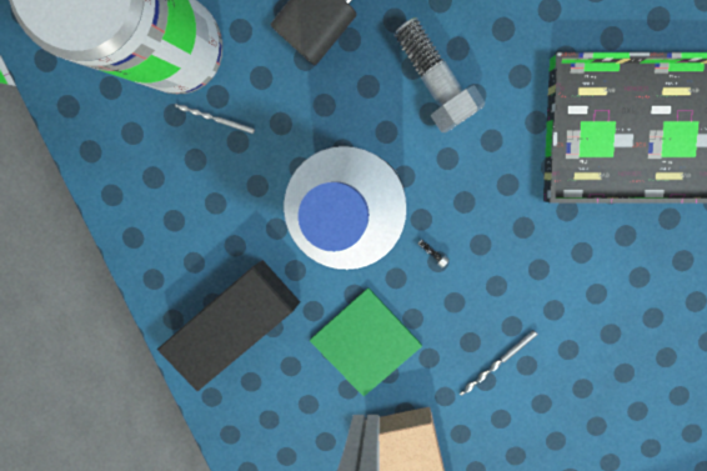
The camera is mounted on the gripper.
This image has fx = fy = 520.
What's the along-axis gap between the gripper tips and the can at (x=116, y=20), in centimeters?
It's 15.4 cm.

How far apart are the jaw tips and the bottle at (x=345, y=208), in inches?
About 4.7 in.

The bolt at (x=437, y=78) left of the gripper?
No

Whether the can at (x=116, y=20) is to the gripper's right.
No

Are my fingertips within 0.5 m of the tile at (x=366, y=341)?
Yes

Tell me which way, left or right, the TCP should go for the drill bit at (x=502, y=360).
For the drill bit at (x=502, y=360), it's right.

